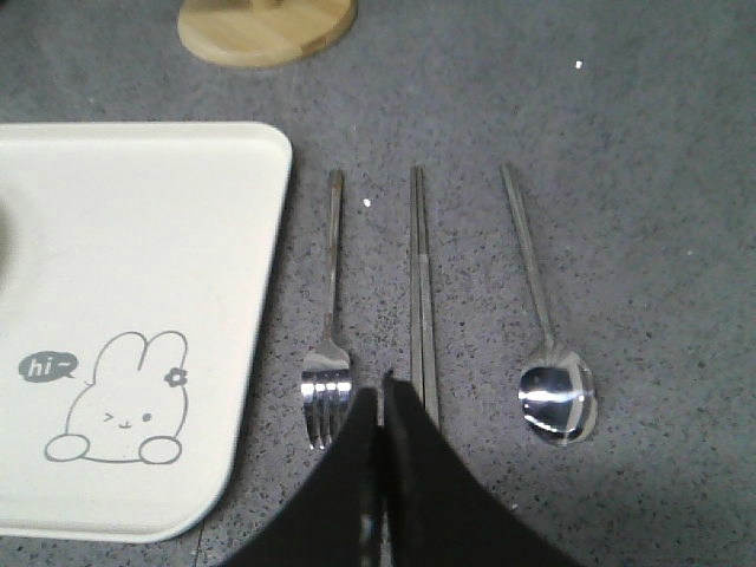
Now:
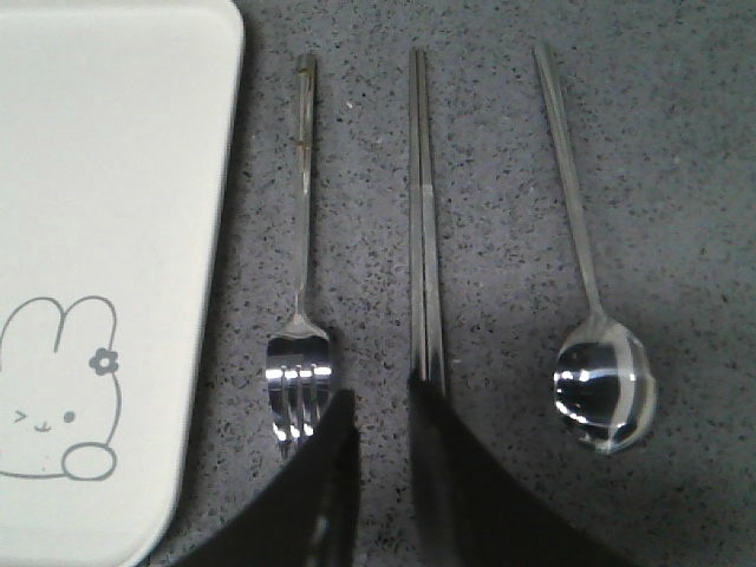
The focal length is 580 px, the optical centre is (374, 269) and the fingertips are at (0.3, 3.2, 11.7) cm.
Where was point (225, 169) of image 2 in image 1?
[274, 242]
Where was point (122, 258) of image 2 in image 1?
[193, 304]
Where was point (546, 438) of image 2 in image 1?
[515, 435]
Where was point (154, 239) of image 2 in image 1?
[218, 291]
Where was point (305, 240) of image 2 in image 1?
[332, 293]
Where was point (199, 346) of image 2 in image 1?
[250, 366]
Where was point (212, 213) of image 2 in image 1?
[263, 274]
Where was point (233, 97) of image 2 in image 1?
[282, 197]
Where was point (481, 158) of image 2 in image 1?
[463, 238]
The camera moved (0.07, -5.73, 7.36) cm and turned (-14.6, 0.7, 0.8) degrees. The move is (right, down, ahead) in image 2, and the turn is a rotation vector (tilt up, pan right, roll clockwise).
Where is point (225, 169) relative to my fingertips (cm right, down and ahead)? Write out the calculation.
Same point in image 1: (274, 242)
Lens distortion: small
Without the rotation = (274, 242) rotated by (14.6, -0.7, -0.8) degrees = (260, 90)
Parallax in y = 90 − 169 = -79 px
Pixels from centre = 90 − 269 = -179 px
Depth = (focal length × move down − pixels from centre × move ahead) ÷ parallax = (580 × (-5.73) − (-179) × 7.36) ÷ (-79) = (-3323.4 − (-1317.44)) ÷ (-79) = -2005.96 ÷ (-79) = 25.4 cm
Right of the camera = (x − centre x) × depth ÷ focal length = (225 − 374) × 25.4 ÷ 580 = -6.5 cm
Down from the camera = (y − centre y) × depth ÷ focal length = (169 − 269) × 25.4 ÷ 580 = -4.4 cm
From the fingertips = (right, down, depth) − fingertips = (-6.5, -4.4, 25.4) − (0.3, 3.2, 11.7) = (-6.8, -7.6, 13.7) cm
Between the fingers? no
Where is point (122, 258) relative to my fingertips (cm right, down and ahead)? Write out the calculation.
Same point in image 1: (193, 304)
Lens distortion: small
Without the rotation = (193, 304) rotated by (14.6, -0.7, -0.8) degrees = (182, 157)
Parallax in y = 157 − 258 = -101 px
Pixels from centre = 157 − 269 = -112 px
Depth = (focal length × move down − pixels from centre × move ahead) ÷ parallax = (580 × (-5.73) − (-112) × 7.36) ÷ (-101) = (-3323.4 − (-824.32)) ÷ (-101) = -2499.08 ÷ (-101) = 24.7 cm
Right of the camera = (x − centre x) × depth ÷ focal length = (122 − 374) × 24.7 ÷ 580 = -10.7 cm
Down from the camera = (y − centre y) × depth ÷ focal length = (258 − 269) × 24.7 ÷ 580 = -0.5 cm
From the fingertips = (right, down, depth) − fingertips = (-10.7, -0.5, 24.7) − (0.3, 3.2, 11.7) = (-11.0, -3.7, 13.0) cm
Between the fingers? no
